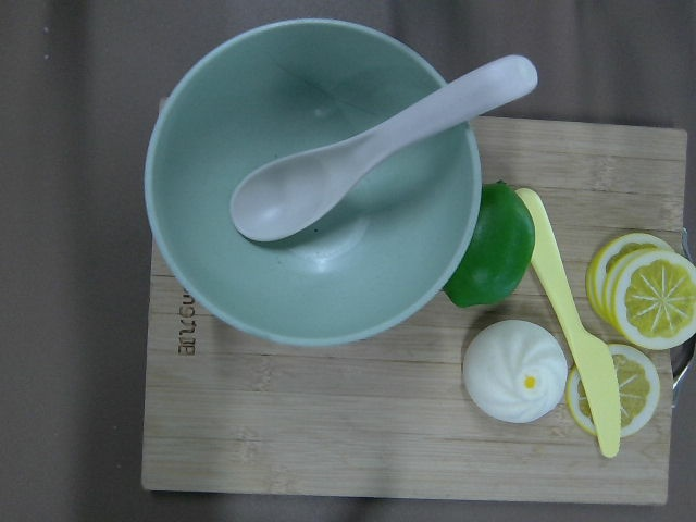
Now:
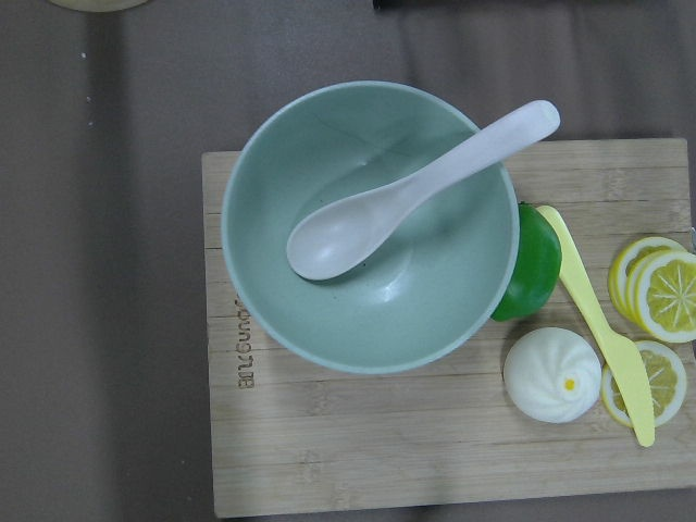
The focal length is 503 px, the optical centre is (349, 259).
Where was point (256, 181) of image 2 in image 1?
[195, 121]
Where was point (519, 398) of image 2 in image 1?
[475, 392]
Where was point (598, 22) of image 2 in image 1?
out of view
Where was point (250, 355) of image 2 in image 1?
[193, 320]
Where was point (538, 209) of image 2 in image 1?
[517, 191]
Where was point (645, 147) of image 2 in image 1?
[641, 136]
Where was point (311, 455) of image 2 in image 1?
[249, 432]
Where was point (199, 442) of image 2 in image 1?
[133, 407]
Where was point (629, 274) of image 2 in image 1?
[608, 271]
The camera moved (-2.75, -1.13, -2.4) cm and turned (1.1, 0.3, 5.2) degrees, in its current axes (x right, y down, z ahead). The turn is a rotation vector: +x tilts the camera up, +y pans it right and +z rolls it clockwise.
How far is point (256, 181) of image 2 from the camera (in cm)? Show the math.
In image 1: (195, 121)
Lens distortion: small
Corrected for the turn = (195, 121) rotated by (-1.1, -0.3, -5.2) degrees = (181, 146)
Disparity in x = 181 − 256 = -75 px
Pixels from centre = 181 − 349 = -168 px
Depth = (focal length × move right − pixels from centre × move ahead) / disparity = (503 × (-2.75) − (-168) × (-2.4)) / (-75) = (-1383.25 − 403.2) / (-75) = -1786.45 / (-75) = 23.8 cm
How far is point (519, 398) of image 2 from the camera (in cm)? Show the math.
In image 1: (475, 392)
Lens distortion: small
Corrected for the turn = (475, 392) rotated by (-1.1, -0.3, -5.2) degrees = (485, 390)
Disparity in x = 485 − 519 = -34 px
Pixels from centre = 485 − 349 = 136 px
Depth = (focal length × move right − pixels from centre × move ahead) / disparity = (503 × (-2.75) − 136 × (-2.4)) / (-34) = (-1383.25 − (-326.4)) / (-34) = -1056.85 / (-34) = 31.1 cm
